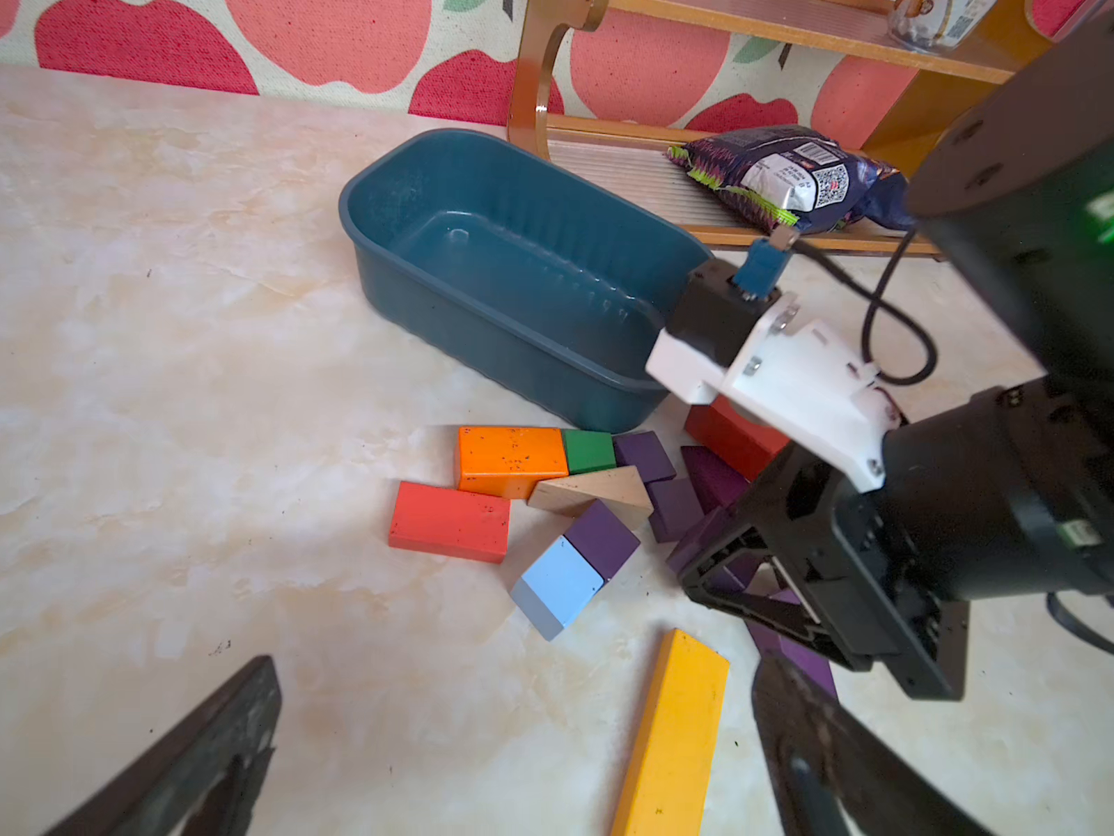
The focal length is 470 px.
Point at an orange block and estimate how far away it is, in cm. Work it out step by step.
Position in the image: (507, 457)
Edges: (458, 462), (566, 464)
Size in the image = sqrt((566 - 458)^2 + (464 - 462)^2) = 108 px
True size: about 5.9 cm
Depth = focal length * true size / size in the image = 470 * 5.9 / 108 = 25.7 cm
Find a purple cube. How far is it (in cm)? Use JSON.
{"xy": [599, 535], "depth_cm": 23.7}
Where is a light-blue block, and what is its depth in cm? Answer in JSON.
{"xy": [558, 584], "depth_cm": 21.8}
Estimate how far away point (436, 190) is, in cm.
37.3
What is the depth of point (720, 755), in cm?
21.9
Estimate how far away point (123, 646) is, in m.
0.197
